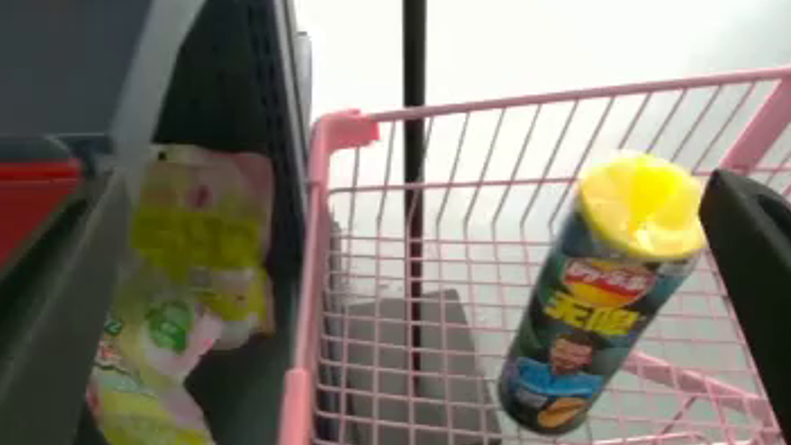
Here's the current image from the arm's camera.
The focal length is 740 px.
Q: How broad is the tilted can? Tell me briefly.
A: A gripper closing on the tilted can needs an opening of about 67 millimeters.
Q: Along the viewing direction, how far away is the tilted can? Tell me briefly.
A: From the lens, the tilted can is about 407 millimeters away.
